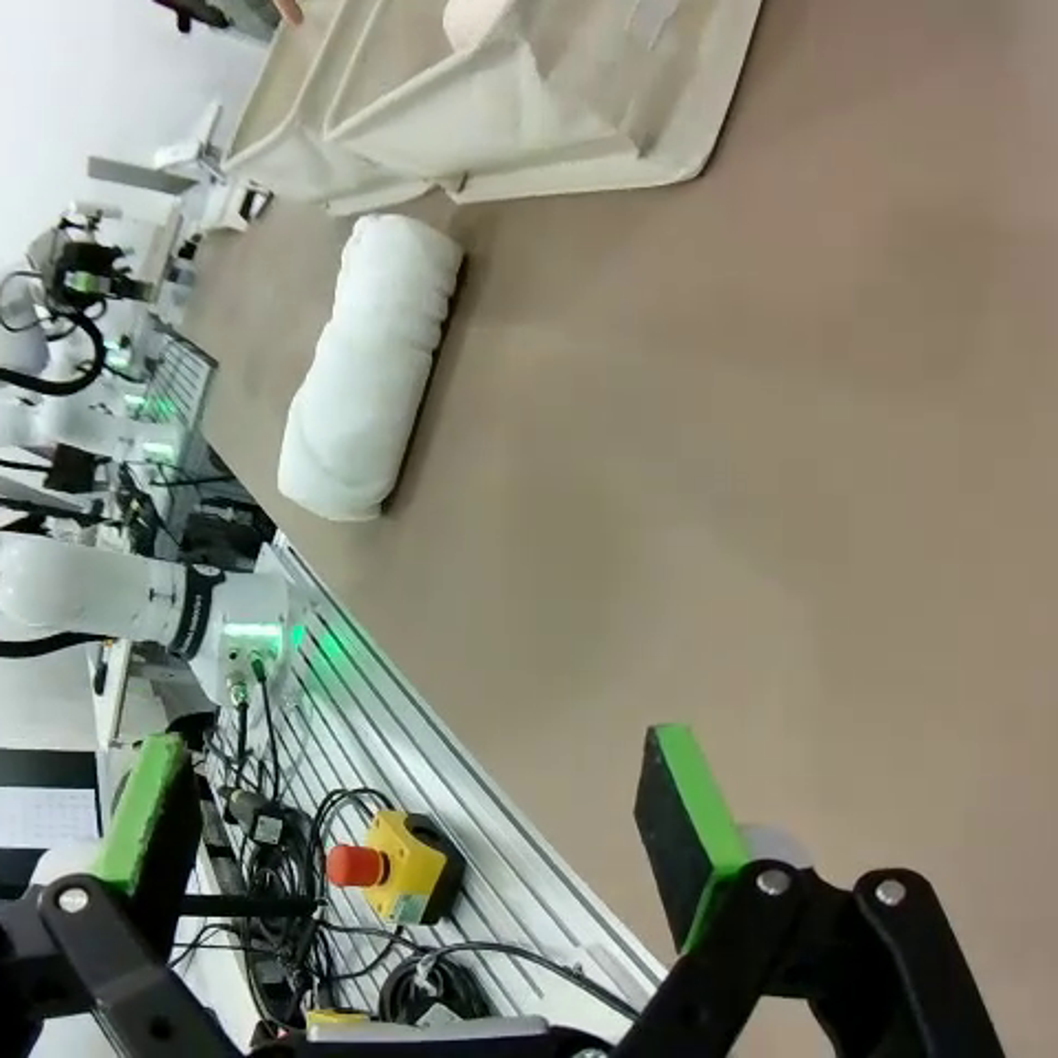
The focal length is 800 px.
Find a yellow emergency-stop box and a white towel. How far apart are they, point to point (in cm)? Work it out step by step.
Yellow emergency-stop box: pixel (389, 849), depth ≈ 64.0 cm
White towel: pixel (371, 362), depth ≈ 51.3 cm
Offset across the image ≈ 37.6 cm
Depth offset = 64.0 - 51.3 = 12.7 cm
Straight-line distance = √(offset across the image² + depth offset²) = √(37.6² + 12.7²) = 39.7 cm
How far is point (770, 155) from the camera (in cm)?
31.5
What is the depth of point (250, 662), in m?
1.006
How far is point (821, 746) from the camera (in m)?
0.251
